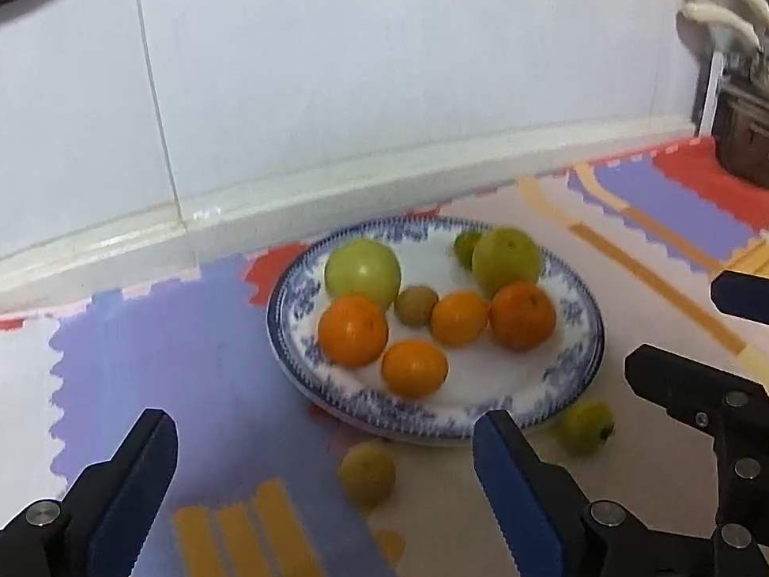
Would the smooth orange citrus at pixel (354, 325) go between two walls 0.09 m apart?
Yes
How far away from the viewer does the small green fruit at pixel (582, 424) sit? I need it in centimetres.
Roughly 21.0 cm
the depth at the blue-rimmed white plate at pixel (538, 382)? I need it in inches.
Roughly 9.9 in
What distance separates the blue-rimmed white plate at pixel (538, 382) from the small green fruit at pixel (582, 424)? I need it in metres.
Roughly 0.046 m
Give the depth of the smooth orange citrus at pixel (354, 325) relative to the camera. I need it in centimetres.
Roughly 26.5 cm
